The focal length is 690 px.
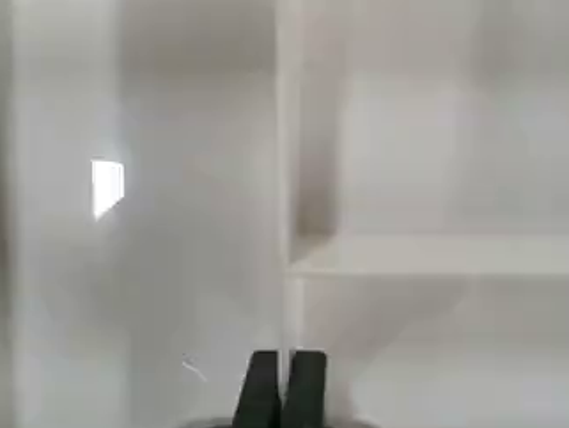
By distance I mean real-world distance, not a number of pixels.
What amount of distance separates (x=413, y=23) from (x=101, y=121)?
71mm

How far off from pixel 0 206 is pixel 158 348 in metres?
0.05

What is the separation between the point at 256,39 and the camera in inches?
5.74

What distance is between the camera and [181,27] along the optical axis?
14.7 centimetres

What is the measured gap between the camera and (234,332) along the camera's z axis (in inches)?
6.43

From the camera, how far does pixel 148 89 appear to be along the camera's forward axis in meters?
0.15

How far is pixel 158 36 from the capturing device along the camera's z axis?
0.487ft

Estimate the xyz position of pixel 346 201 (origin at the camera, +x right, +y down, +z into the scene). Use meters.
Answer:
(0.014, -0.003, 0.149)

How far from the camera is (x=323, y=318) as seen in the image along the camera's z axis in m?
0.16

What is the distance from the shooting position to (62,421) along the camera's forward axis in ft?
0.55

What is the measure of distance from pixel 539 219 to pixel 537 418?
4.8cm

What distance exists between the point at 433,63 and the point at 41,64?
85mm

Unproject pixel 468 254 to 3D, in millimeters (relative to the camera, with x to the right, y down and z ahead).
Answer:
(39, 9, 144)

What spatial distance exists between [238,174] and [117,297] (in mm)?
41

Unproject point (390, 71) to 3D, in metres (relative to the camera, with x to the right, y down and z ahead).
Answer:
(0.023, -0.030, 0.144)

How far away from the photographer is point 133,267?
6.33 inches

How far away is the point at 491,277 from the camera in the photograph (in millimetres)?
154
